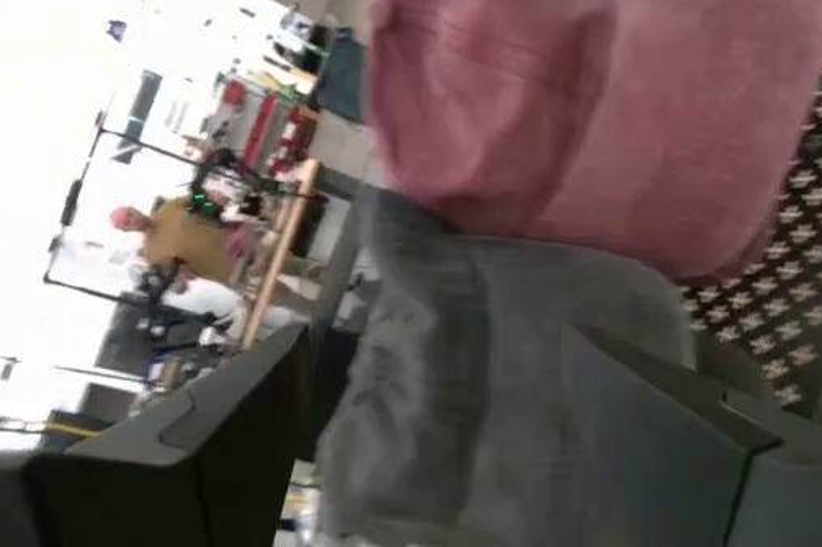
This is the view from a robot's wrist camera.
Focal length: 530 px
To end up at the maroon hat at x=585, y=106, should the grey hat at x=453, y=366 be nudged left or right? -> right
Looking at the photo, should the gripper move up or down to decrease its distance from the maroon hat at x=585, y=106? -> up
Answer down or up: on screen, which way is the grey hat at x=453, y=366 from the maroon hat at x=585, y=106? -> down
